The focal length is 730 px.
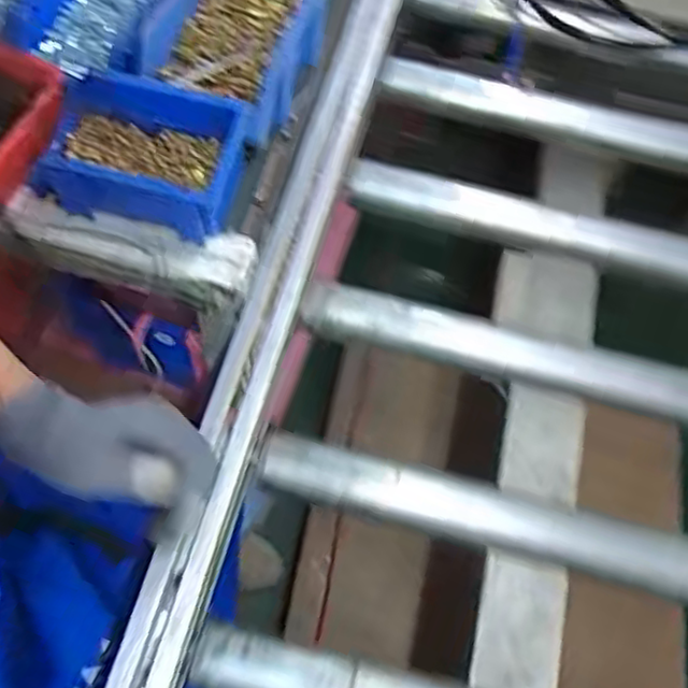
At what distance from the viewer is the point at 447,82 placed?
0.775 meters

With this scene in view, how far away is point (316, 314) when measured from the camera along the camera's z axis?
64.2cm

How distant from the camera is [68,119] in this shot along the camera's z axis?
0.617 metres

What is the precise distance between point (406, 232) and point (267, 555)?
26.70 inches

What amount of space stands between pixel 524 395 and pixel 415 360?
0.219m

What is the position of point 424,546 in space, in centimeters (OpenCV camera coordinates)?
(11.4, 28.7, 103.0)

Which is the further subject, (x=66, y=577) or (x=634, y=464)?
(x=634, y=464)

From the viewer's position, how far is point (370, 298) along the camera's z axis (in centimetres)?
64.2

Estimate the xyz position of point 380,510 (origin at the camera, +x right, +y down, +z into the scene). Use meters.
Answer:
(0.028, 0.130, 0.569)

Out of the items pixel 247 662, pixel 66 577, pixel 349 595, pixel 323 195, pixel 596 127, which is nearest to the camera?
pixel 247 662

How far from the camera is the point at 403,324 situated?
641mm

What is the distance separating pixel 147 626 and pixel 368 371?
1.931 ft

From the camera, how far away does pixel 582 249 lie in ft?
2.320

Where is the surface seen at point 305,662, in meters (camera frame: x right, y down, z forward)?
(-0.027, 0.224, 0.511)

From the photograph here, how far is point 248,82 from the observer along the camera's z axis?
2.064 ft

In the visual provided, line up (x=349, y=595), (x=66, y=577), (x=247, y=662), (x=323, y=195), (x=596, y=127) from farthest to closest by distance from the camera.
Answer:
(x=349, y=595)
(x=596, y=127)
(x=323, y=195)
(x=66, y=577)
(x=247, y=662)

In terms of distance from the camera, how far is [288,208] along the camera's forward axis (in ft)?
2.209

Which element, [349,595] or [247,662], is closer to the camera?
[247,662]

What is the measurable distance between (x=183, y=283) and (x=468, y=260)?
2.996 ft

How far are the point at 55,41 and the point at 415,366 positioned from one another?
1.995 feet

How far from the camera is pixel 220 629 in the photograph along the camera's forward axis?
510 millimetres

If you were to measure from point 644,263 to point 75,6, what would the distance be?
0.585 metres

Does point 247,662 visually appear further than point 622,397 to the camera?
No
